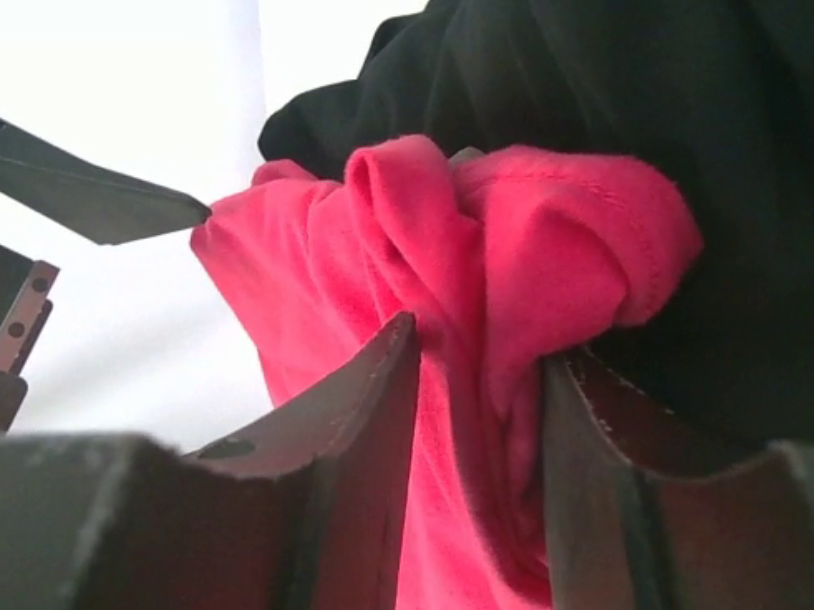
Robot, how far are your fingertips from the pink tee @ column 513, row 241?
Answer:
4.0 cm
